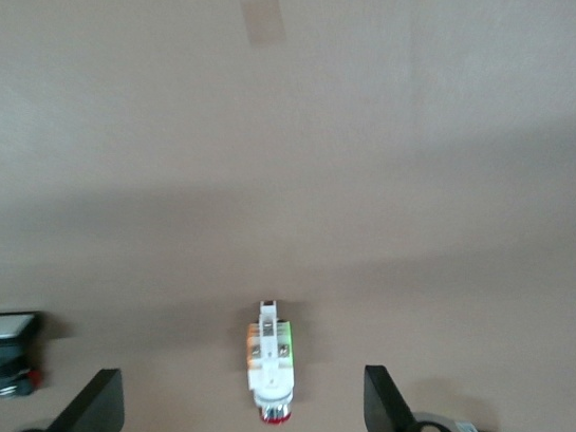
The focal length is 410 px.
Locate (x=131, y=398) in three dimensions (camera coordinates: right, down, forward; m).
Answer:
(-0.121, 0.141, 0.308)

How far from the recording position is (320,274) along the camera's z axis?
0.965 feet

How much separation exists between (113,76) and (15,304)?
180 mm

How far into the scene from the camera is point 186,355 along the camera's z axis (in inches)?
11.91

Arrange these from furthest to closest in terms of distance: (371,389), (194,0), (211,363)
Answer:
1. (211,363)
2. (194,0)
3. (371,389)

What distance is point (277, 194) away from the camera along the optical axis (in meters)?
0.281

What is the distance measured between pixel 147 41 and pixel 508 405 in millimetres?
374

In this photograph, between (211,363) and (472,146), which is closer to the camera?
(472,146)

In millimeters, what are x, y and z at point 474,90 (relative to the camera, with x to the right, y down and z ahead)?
(122, -83, 274)

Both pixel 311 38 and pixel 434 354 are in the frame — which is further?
pixel 434 354

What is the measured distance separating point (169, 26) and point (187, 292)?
178 mm

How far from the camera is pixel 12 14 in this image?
0.824 feet

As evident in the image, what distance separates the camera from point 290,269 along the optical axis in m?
0.292

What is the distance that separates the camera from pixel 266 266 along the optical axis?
0.291 m

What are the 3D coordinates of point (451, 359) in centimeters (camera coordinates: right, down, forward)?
(12.4, 10.9, 31.2)

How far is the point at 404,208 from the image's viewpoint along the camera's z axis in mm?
287

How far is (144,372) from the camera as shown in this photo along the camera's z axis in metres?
0.304

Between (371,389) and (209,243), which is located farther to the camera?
(209,243)

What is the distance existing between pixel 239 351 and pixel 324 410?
83 mm

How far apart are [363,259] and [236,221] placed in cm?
9.4

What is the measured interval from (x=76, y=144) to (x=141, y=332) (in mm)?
141

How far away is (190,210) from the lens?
28.1 cm

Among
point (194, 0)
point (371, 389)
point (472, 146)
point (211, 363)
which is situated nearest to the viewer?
point (371, 389)
